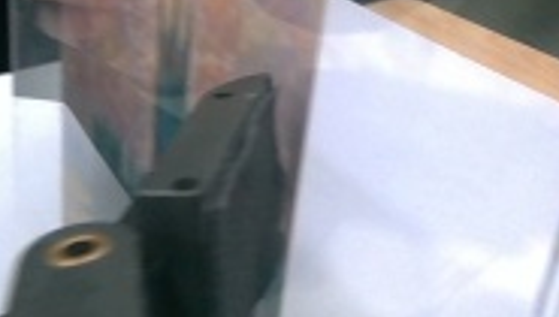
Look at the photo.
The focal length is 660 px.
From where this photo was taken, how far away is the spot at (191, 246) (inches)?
Roughly 2.8 in.
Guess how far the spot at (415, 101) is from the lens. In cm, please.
Roughly 8.5 cm.
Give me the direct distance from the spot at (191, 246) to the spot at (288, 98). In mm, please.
Roughly 37 mm.
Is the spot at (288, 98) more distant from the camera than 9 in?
No.
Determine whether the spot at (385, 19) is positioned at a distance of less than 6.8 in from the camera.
Yes.
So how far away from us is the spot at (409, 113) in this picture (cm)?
Roughly 8.6 cm.
